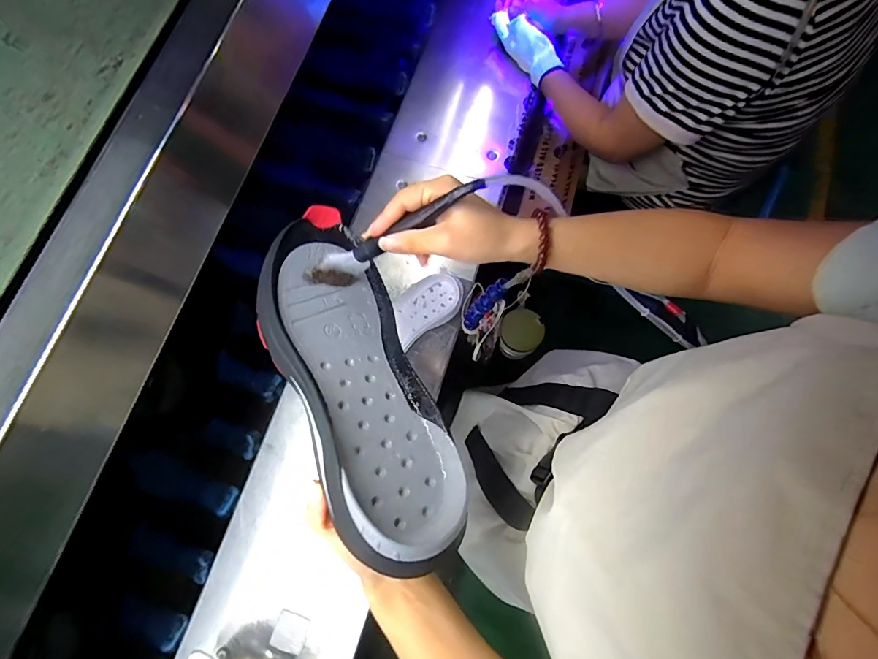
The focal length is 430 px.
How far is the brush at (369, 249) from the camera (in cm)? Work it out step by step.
Edges: (308, 278), (486, 185)
True span across the line of sight ≈ 15.8 cm
Span in pixels = sqrt((486 - 308)^2 + (278 - 185)^2) = 201 px
Distance from the camera = focal length * true span / span in pixels = 430 * 15.8 / 201 = 33.8 cm
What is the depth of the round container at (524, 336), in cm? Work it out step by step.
Edges: (520, 306), (520, 359)
True span across the line of sight ≈ 8.6 cm
Span in pixels = 359 - 306 = 53 px
Distance from the camera = focal length * true span / span in pixels = 430 * 8.6 / 53 = 69.8 cm
